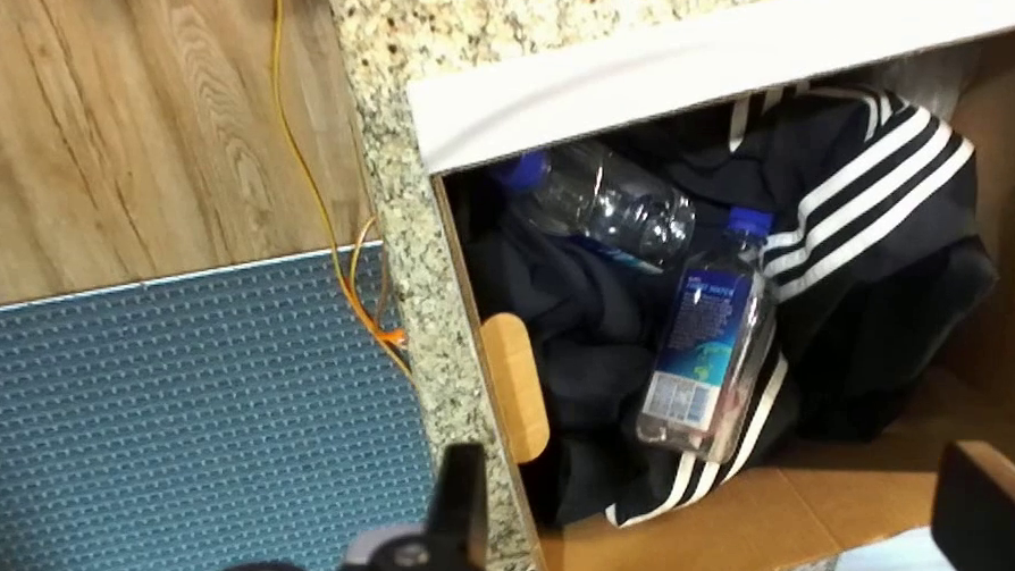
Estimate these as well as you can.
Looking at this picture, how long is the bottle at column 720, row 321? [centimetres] About 16.3 centimetres.
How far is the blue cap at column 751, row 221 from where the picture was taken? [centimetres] About 54.5 centimetres.
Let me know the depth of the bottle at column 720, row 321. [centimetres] About 54.0 centimetres.
